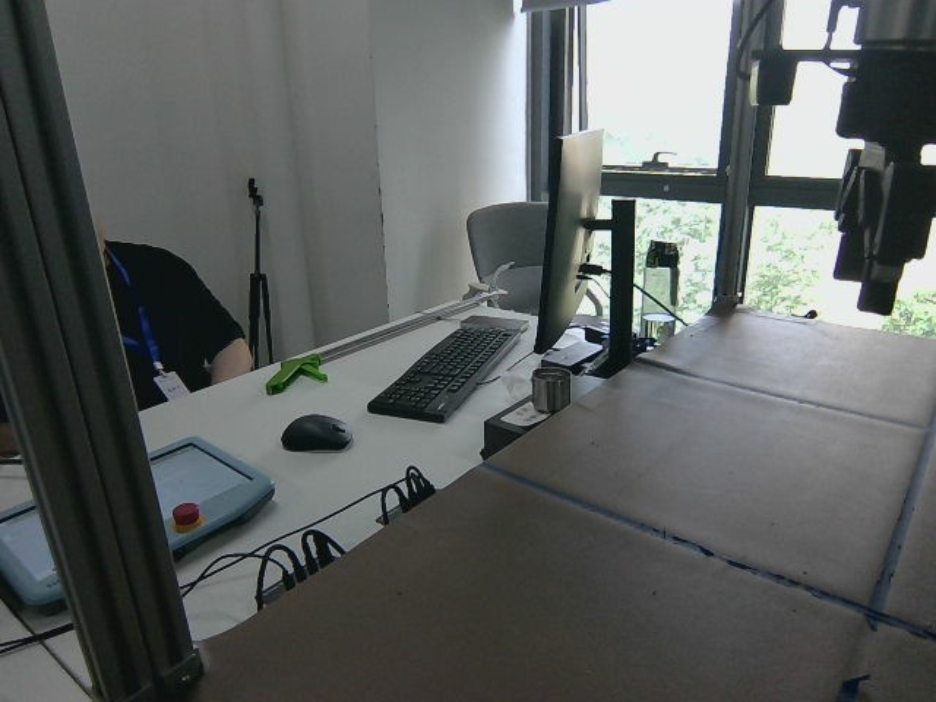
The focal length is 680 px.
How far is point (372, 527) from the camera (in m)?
0.84
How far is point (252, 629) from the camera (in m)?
0.54
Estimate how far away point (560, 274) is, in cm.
103.6
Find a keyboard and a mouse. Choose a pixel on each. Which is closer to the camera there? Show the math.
Keyboard: pixel (440, 380), depth ≈ 123.6 cm
Mouse: pixel (313, 432), depth ≈ 103.6 cm
Comparison: 103.6 < 123.6
Answer: mouse
